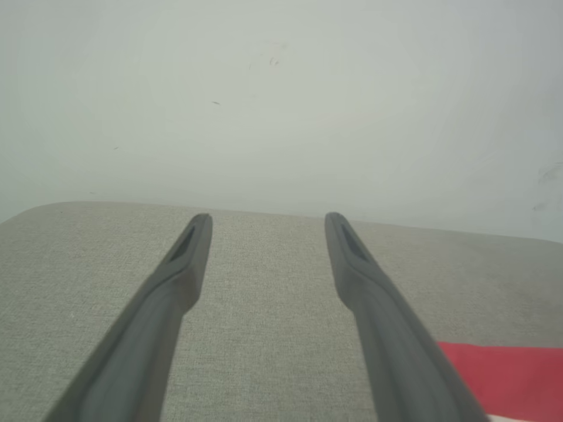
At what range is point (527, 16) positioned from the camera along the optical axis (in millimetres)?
542

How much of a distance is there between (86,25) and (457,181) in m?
0.849

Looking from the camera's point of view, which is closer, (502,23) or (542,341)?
(542,341)

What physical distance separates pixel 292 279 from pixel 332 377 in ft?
0.390

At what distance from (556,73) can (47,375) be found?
0.968 m

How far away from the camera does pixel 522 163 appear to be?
2.254 ft

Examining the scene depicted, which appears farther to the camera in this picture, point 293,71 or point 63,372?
point 293,71

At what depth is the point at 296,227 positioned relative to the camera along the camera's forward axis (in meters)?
0.472

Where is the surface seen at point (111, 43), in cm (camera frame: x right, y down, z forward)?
(-31.6, -31.2, 51.0)

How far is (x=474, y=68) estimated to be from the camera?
58.0 cm

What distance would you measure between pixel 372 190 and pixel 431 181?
0.478 feet

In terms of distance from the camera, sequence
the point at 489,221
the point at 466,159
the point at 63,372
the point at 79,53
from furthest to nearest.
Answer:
the point at 489,221 > the point at 466,159 > the point at 79,53 > the point at 63,372

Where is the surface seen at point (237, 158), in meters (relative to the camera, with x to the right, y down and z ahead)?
(-0.097, -0.115, 0.625)

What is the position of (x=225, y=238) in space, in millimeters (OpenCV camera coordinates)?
(-79, 38, 407)

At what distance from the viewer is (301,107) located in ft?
1.925

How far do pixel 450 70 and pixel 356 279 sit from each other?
2.211 ft

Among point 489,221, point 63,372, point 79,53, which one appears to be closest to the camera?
point 63,372

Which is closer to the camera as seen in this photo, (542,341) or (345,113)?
(542,341)

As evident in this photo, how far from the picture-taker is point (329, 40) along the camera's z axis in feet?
1.760

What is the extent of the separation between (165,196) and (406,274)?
0.521 metres

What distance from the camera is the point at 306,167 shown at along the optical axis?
64.5cm

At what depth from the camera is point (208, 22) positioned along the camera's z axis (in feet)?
1.665

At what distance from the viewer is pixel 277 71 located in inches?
21.77
